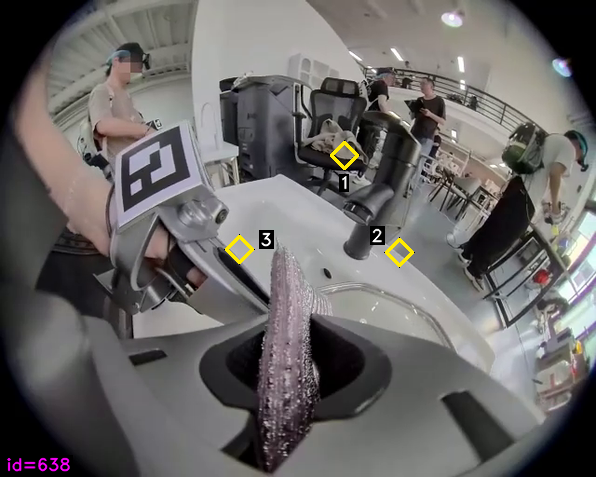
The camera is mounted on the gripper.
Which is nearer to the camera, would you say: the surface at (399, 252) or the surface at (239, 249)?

surface at (239, 249)

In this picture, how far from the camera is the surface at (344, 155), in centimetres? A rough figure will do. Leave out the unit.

96

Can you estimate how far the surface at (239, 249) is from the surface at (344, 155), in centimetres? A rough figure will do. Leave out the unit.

109

